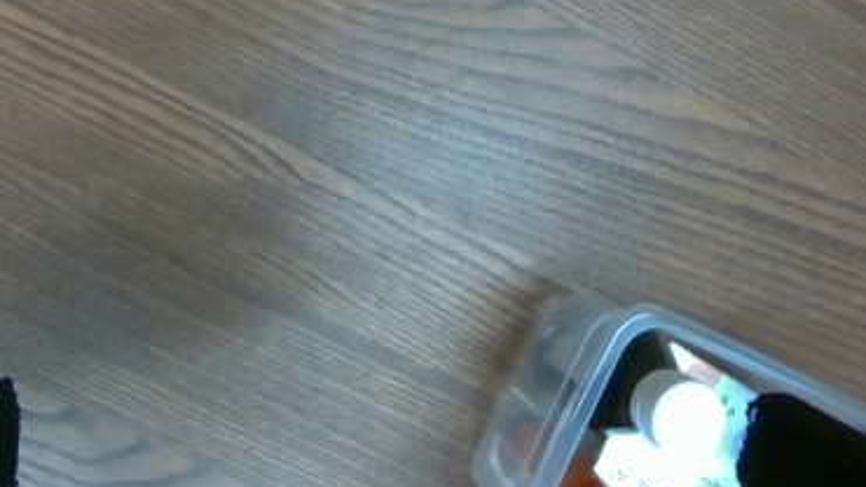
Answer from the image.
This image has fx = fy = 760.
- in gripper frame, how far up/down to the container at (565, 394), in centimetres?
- 15.9 centimetres down.
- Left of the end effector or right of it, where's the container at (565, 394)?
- Right.
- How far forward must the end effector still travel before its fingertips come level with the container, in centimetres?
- Roughly 17.1 centimetres.
